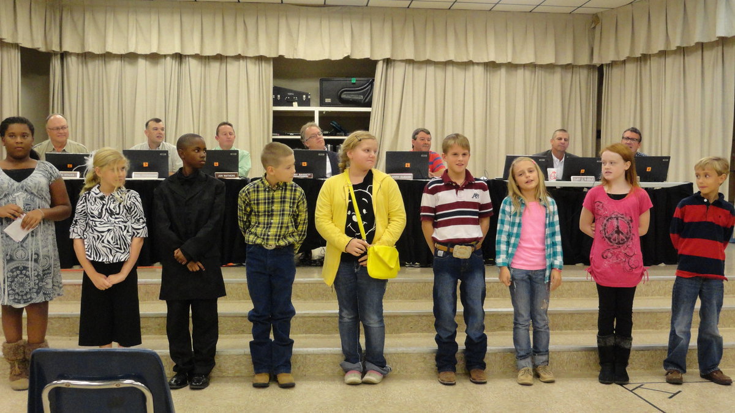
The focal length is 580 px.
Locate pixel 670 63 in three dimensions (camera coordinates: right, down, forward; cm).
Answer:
(349, -165, 670)

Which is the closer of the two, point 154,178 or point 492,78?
point 154,178

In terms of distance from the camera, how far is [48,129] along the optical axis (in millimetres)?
5211

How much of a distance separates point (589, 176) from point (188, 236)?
3.27 m

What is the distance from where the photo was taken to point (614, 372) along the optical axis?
3221 mm

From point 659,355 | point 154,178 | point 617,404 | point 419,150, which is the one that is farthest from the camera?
point 419,150

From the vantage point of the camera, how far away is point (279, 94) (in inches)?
292

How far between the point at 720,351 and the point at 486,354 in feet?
4.19

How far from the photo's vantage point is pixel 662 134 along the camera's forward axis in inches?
267

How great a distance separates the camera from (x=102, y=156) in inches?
115

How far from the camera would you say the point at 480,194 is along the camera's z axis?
10.5 feet

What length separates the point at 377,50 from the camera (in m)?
7.36

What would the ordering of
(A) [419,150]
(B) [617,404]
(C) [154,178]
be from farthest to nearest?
(A) [419,150]
(C) [154,178]
(B) [617,404]

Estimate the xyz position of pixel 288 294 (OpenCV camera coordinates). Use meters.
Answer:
(-0.41, 0.46, 3.07)

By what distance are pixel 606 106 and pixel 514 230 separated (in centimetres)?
522

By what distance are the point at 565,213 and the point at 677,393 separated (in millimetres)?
1917

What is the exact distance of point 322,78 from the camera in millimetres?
7426

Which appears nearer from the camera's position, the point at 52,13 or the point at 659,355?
the point at 659,355

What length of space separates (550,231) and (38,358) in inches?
96.8

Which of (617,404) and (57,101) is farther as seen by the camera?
(57,101)

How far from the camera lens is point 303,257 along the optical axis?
491 centimetres

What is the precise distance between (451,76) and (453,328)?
503 cm

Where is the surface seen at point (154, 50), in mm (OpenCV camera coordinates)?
(-2568, -1884, 7023)
